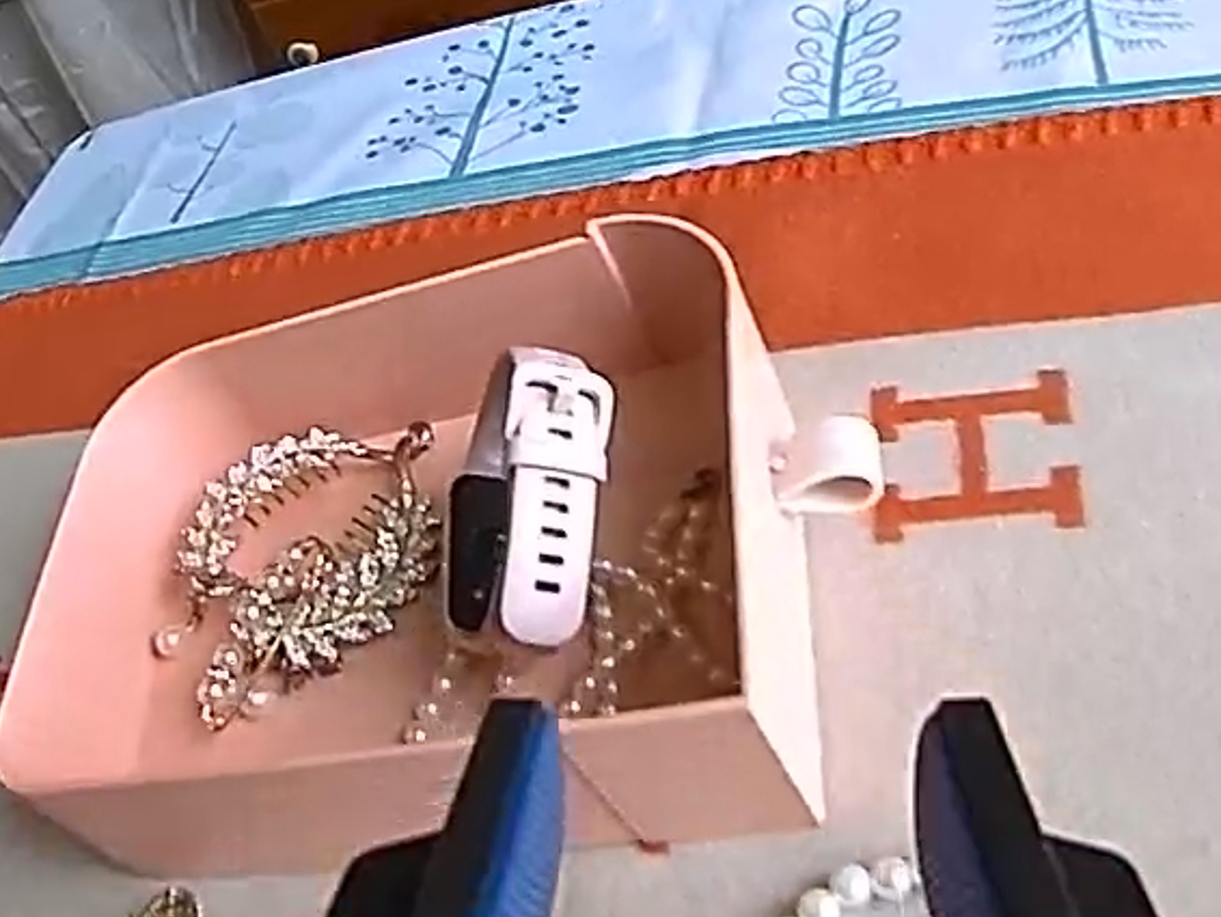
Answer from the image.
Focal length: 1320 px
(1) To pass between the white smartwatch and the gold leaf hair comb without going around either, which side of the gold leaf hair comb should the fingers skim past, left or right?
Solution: right
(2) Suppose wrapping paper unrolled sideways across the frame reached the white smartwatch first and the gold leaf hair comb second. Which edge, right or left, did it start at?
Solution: right
